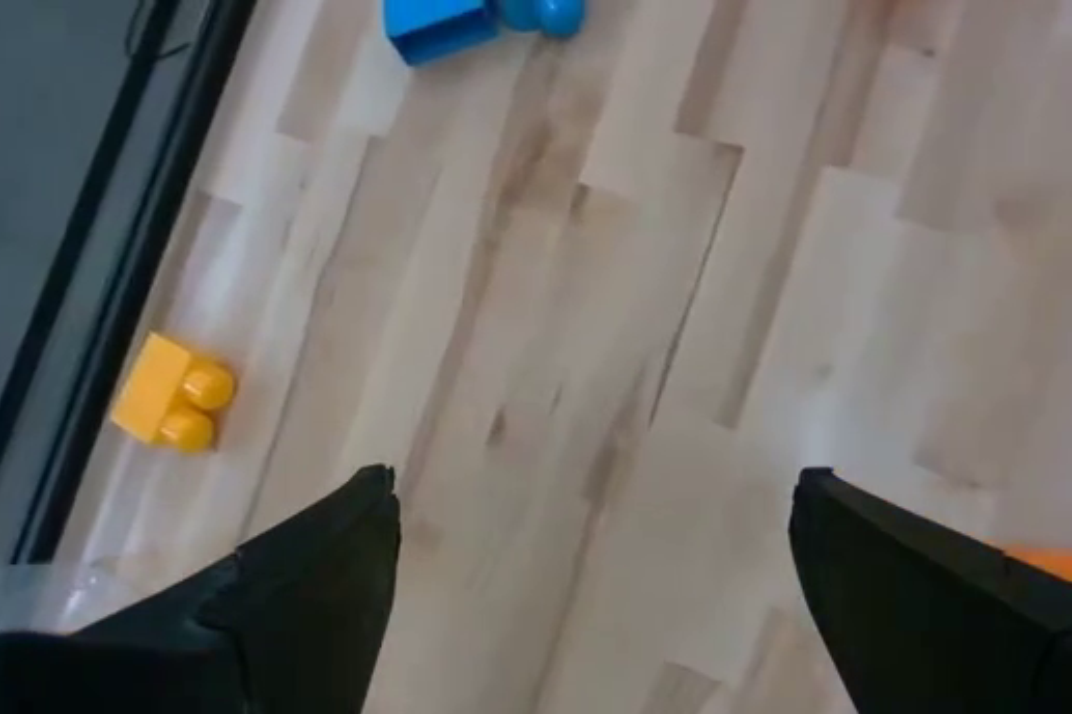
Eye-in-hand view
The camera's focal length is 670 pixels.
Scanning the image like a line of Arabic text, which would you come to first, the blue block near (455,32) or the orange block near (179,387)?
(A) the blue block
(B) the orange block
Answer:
(A)
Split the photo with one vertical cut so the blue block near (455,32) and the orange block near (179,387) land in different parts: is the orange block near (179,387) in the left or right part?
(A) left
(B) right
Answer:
(A)
